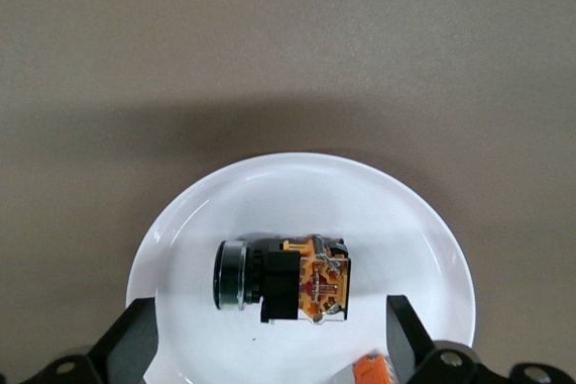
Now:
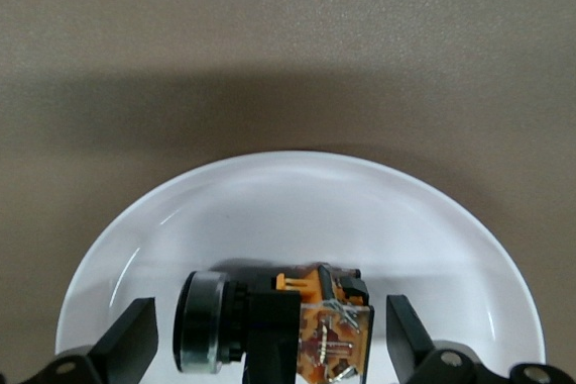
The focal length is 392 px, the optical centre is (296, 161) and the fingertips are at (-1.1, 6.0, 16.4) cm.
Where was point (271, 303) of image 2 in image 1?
[280, 258]
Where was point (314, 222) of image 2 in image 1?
[309, 204]
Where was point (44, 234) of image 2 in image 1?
[114, 220]
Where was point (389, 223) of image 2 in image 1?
[363, 203]
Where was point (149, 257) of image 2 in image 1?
[191, 233]
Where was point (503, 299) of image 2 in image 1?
[444, 255]
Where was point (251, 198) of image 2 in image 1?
[264, 187]
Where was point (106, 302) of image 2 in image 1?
[161, 266]
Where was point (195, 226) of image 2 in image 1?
[224, 209]
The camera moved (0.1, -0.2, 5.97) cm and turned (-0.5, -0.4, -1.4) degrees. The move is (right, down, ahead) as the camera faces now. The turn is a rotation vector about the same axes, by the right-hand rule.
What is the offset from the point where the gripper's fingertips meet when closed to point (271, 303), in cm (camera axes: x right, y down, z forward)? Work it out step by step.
In image 1: (280, 258)
Lens distortion: small
With the camera's turn undone = (280, 258) rotated by (0.5, 0.4, 1.4) degrees = (280, 254)
Parallax in y = 254 - 303 = -49 px
Pixels from centre = 254 - 161 = 93 px
Depth = (focal length * move down - pixels from centre * move ahead) / parallax = (392 * (-0.2) - 93 * 5.97) / (-49) = (-78.4 - 555.21) / (-49) = -633.61 / (-49) = 12.9 cm
Right of the camera = (x - centre x) * depth / focal length = (271 - 296) * 12.9 / 392 = -0.8 cm
Down from the camera = (y - centre y) * depth / focal length = (303 - 161) * 12.9 / 392 = 4.7 cm
From the fingertips = (right, down, depth) - fingertips = (-0.8, 4.7, 12.9) - (-1.1, 6.0, 16.4) = (0.3, -1.3, -3.5) cm
If I closed now, would that point be between the fingertips? maybe
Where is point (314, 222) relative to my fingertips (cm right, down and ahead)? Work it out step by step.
In image 1: (309, 204)
Lens distortion: small
With the camera's turn undone = (309, 204) rotated by (0.5, 0.4, 1.4) degrees = (311, 201)
Parallax in y = 201 - 222 = -21 px
Pixels from centre = 201 - 161 = 40 px
Depth = (focal length * move down - pixels from centre * move ahead) / parallax = (392 * (-0.2) - 40 * 5.97) / (-21) = (-78.4 - 238.8) / (-21) = -317.2 / (-21) = 15.1 cm
Right of the camera = (x - centre x) * depth / focal length = (314 - 296) * 15.1 / 392 = 0.7 cm
Down from the camera = (y - centre y) * depth / focal length = (222 - 161) * 15.1 / 392 = 2.3 cm
From the fingertips = (right, down, depth) - fingertips = (0.7, 2.3, 15.1) - (-1.1, 6.0, 16.4) = (1.8, -3.7, -1.3) cm
If I closed now, would that point be between the fingertips? no
